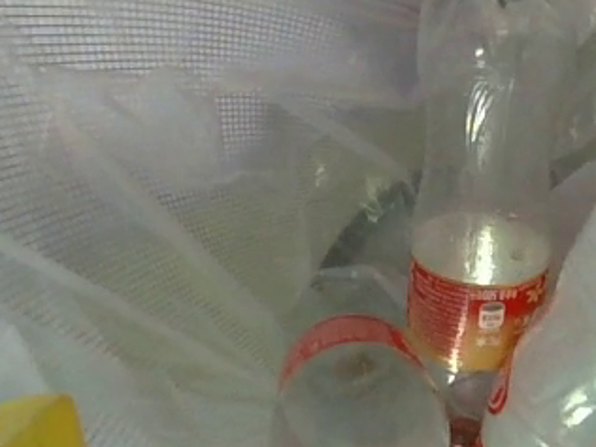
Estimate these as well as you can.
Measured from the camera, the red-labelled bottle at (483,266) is 27 cm away.
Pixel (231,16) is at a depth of 30 cm.
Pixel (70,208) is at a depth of 27 cm.
